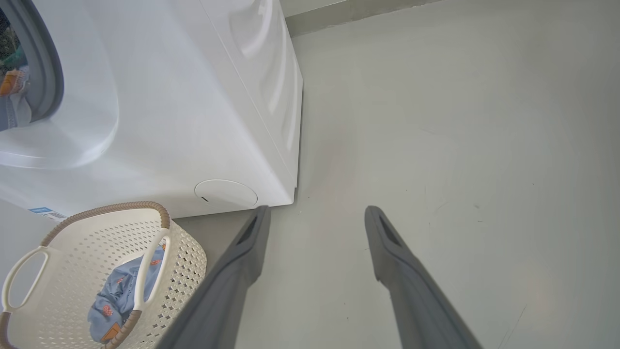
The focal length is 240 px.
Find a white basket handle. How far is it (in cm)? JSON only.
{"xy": [164, 233], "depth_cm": 33.7}
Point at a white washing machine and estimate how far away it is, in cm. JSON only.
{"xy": [164, 97], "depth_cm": 25.6}
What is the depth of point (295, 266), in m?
0.404
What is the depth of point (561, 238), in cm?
32.3
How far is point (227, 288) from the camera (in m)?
0.068
